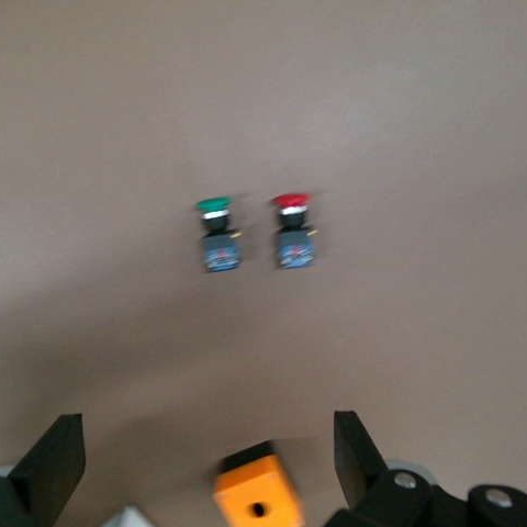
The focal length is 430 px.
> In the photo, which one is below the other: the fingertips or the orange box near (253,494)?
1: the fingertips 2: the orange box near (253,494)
2: the orange box near (253,494)
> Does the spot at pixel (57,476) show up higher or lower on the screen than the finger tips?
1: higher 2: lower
2: lower
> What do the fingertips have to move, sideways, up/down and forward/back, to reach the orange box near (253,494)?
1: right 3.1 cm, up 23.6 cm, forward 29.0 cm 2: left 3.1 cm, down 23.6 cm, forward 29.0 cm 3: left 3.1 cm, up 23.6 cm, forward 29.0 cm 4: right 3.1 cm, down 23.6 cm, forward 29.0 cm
4: right 3.1 cm, down 23.6 cm, forward 29.0 cm
